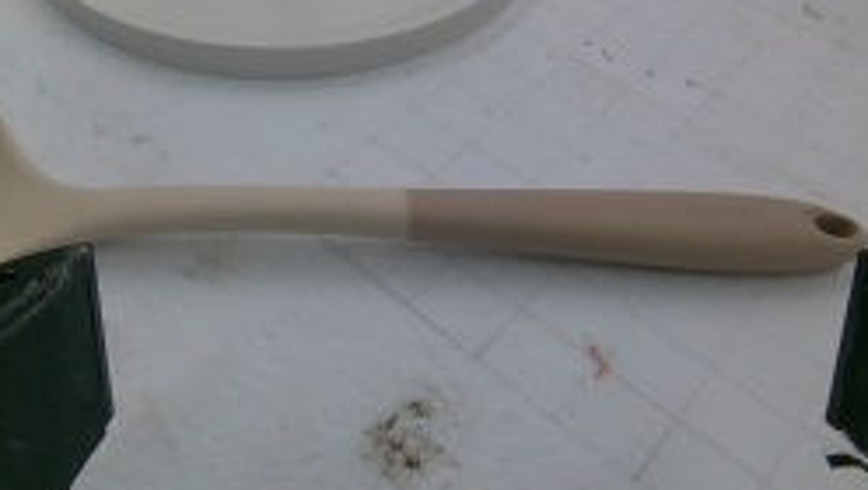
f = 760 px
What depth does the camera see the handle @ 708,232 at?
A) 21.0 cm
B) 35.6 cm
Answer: A)
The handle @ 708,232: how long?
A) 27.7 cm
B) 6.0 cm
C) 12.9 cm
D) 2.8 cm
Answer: C)
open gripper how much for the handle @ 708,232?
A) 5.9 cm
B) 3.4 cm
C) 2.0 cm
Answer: C)
